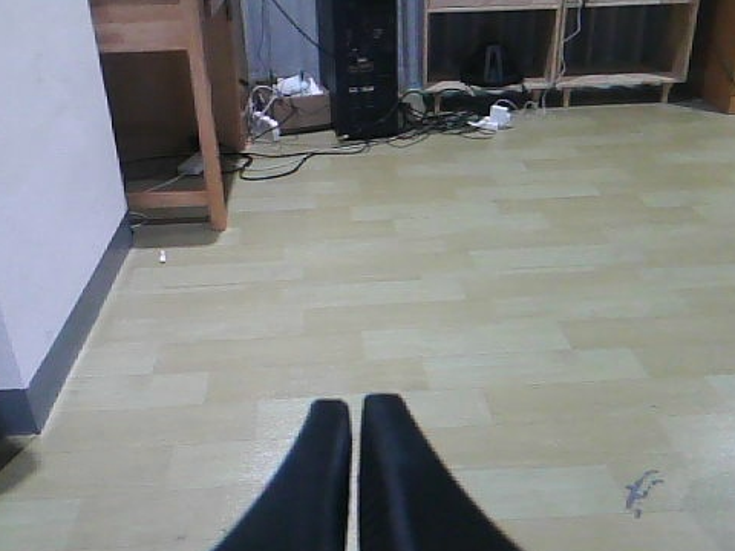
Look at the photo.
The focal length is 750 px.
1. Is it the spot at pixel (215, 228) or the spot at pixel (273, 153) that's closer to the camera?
The spot at pixel (215, 228) is nearer the lens.
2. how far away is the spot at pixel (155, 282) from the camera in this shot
That's 2.08m.
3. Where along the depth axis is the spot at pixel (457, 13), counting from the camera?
Depth: 3.40m.
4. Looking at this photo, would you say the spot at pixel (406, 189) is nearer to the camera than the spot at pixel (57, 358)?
nope
